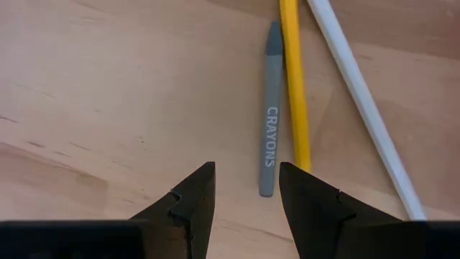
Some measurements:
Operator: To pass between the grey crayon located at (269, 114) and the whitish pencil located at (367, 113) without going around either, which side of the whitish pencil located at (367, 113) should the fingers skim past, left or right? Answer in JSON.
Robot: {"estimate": "left"}
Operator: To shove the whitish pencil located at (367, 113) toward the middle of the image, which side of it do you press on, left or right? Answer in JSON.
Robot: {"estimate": "right"}
